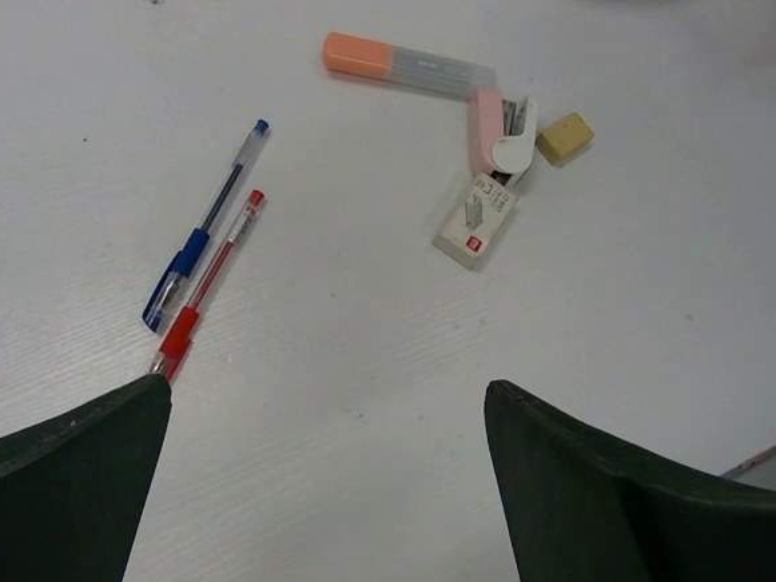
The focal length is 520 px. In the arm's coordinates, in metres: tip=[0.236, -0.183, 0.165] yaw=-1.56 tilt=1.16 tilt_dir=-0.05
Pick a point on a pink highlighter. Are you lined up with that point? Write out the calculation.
Pink highlighter: at (346, 54)
Spot straight below the gripper: (297, 431)
Gap right in the picture ≈ 0.025 m
Gap up in the picture ≈ 0.238 m
Picture right, in the arm's axes = (cos(yaw), sin(yaw)) = (cos(-1.56), sin(-1.56)) = (0.011, -1.000)
Picture up, in the arm's axes = (-sin(yaw), cos(yaw)) = (1.000, 0.011)
Move = gap right × picture right + gap up × picture up = 0.025 × (0.011, -1.000) + 0.238 × (1.000, 0.011) = (0.238, -0.022) m
Goal = tip + move = (0.236, -0.183) + (0.238, -0.022) = (0.474, -0.205) m
Length of the move = √(0.238² + (-0.022)²) = 0.239 m
Lined up (within 0.02 m)? 0.239 ≥ 0.02, so no
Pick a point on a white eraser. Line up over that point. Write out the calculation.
White eraser: at (477, 219)
Spot straight below the gripper: (297, 431)
Gap right in the picture ≈ 0.105 m
Gap up in the picture ≈ 0.127 m
Picture right, in the arm's axes = (cos(yaw), sin(yaw)) = (cos(-1.56), sin(-1.56)) = (0.011, -1.000)
Picture up, in the arm's axes = (-sin(yaw), cos(yaw)) = (1.000, 0.011)
Move = gap right × picture right + gap up × picture up = 0.105 × (0.011, -1.000) + 0.127 × (1.000, 0.011) = (0.128, -0.104) m
Goal = tip + move = (0.236, -0.183) + (0.128, -0.104) = (0.364, -0.287) m
Length of the move = √(0.128² + (-0.104)²) = 0.165 m
Lined up already (within 0.02 m)? 0.165 ≥ 0.02, so no
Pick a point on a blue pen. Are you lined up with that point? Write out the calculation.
Blue pen: at (186, 259)
Spot straight below the gripper: (297, 431)
Gap right in the picture ≈ -0.067 m
Gap up in the picture ≈ 0.096 m
Picture right, in the arm's axes = (cos(yaw), sin(yaw)) = (cos(-1.56), sin(-1.56)) = (0.011, -1.000)
Picture up, in the arm's axes = (-sin(yaw), cos(yaw)) = (1.000, 0.011)
Move = gap right × picture right + gap up × picture up = -0.067 × (0.011, -1.000) + 0.096 × (1.000, 0.011) = (0.095, 0.068) m
Goal = tip + move = (0.236, -0.183) + (0.095, 0.068) = (0.331, -0.115) m
Length of the move = √(0.095² + 0.068²) = 0.117 m
Lined up (within 0.02 m)? 0.117 ≥ 0.02, so no
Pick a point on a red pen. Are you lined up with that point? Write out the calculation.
Red pen: at (171, 353)
Spot straight below the gripper: (297, 431)
Gap right in the picture ≈ -0.071 m
Gap up in the picture ≈ 0.041 m
Picture right, in the arm's axes = (cos(yaw), sin(yaw)) = (cos(-1.56), sin(-1.56)) = (0.011, -1.000)
Picture up, in the arm's axes = (-sin(yaw), cos(yaw)) = (1.000, 0.011)
Move = gap right × picture right + gap up × picture up = -0.071 × (0.011, -1.000) + 0.041 × (1.000, 0.011) = (0.040, 0.071) m
Goal = tip + move = (0.236, -0.183) + (0.040, 0.071) = (0.276, -0.112) m
Length of the move = √(0.040² + 0.071²) = 0.081 m
Lined up (within 0.02 m)? 0.081 ≥ 0.02, so no
